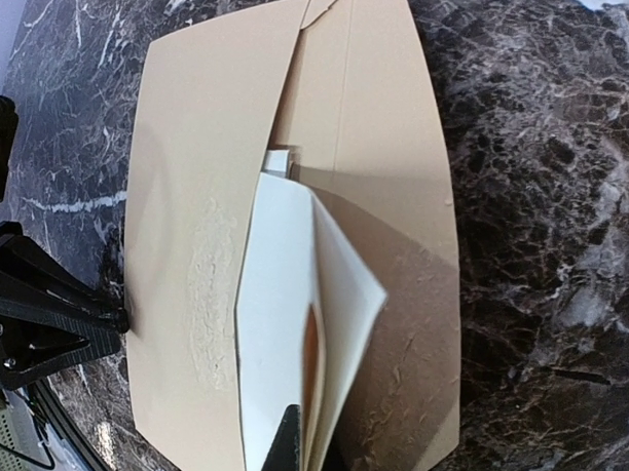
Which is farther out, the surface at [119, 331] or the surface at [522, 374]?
The surface at [119, 331] is more distant.
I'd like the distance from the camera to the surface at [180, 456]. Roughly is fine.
6 in or so.
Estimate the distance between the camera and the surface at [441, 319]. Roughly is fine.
Approximately 3 in.
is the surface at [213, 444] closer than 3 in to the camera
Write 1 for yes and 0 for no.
0
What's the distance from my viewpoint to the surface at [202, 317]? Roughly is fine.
The depth is 5 in.
